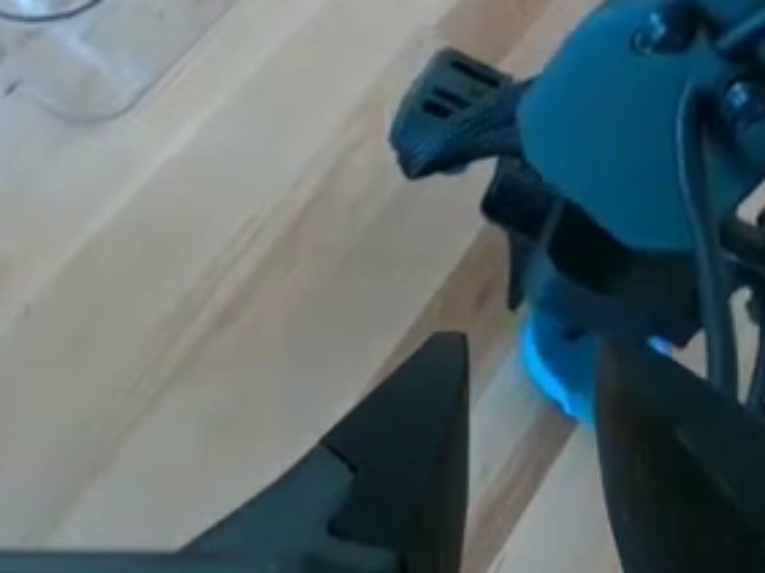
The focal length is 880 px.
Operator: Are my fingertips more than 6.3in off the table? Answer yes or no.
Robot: Yes
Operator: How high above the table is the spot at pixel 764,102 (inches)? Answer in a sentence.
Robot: Its height is 9.1in.
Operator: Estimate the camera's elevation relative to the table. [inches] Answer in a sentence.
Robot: It's 15.4in up.
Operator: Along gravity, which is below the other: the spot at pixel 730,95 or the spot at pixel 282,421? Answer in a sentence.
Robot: The spot at pixel 282,421 is lower.
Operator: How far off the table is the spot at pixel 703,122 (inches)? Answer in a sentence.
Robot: It's 8.7in up.
